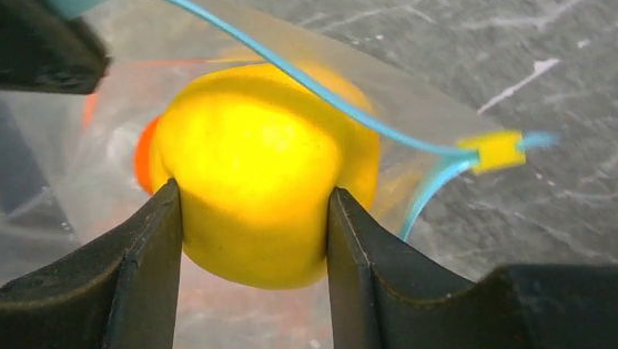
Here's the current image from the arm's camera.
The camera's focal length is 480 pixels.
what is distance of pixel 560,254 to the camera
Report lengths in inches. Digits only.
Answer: 16
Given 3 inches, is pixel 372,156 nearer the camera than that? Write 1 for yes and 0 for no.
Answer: 0
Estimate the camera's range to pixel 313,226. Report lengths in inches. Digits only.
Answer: 5
